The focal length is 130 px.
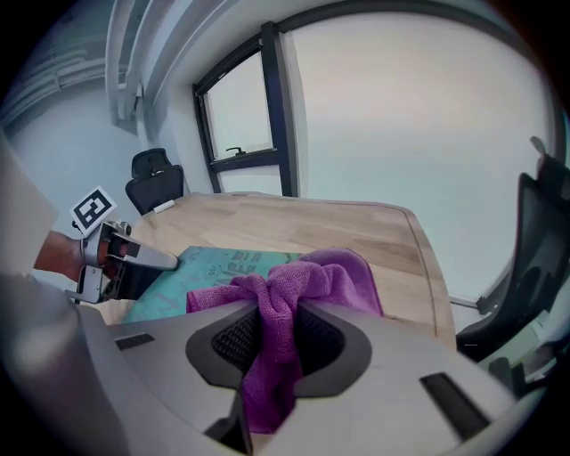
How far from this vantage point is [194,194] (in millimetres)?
844

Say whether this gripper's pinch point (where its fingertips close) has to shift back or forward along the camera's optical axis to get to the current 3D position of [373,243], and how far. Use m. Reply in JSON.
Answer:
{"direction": "forward", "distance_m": 0.112}

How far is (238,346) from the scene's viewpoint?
6.5 centimetres

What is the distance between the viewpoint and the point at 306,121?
2.032 ft

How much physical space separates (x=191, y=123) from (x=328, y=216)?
56.32 inches

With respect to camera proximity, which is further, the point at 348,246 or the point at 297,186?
the point at 297,186

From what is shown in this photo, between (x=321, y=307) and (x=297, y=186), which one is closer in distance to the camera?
(x=321, y=307)

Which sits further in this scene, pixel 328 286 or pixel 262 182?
pixel 262 182

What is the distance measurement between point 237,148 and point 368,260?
1138mm

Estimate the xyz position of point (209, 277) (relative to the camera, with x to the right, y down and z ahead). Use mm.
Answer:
(-94, 57, 155)

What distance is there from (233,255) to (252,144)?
0.977m

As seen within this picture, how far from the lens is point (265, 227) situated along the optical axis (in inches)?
12.45

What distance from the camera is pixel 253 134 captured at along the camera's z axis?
82.6 cm

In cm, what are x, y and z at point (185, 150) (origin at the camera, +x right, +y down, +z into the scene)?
(-86.3, -72.8, 91.9)

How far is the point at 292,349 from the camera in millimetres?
84

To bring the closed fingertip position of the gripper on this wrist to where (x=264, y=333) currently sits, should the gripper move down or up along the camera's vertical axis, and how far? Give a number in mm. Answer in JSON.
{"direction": "down", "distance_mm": 20}

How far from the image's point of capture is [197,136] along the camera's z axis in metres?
0.954

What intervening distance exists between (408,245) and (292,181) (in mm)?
696

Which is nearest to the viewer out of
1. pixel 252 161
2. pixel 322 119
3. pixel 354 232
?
pixel 354 232

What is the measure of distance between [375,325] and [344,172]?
771 millimetres

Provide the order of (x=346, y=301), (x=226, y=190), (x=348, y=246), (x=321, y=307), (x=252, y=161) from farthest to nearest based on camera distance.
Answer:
1. (x=226, y=190)
2. (x=252, y=161)
3. (x=348, y=246)
4. (x=346, y=301)
5. (x=321, y=307)

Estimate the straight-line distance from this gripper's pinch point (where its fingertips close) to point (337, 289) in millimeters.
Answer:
54

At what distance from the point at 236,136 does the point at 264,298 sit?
1.196 m

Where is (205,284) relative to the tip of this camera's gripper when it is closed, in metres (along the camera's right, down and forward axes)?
(-0.092, 0.012, 0.043)

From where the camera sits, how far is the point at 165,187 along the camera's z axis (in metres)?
0.840

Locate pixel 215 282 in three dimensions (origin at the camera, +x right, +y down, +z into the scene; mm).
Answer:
(-85, 62, 151)

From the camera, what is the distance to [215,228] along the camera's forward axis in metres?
0.347
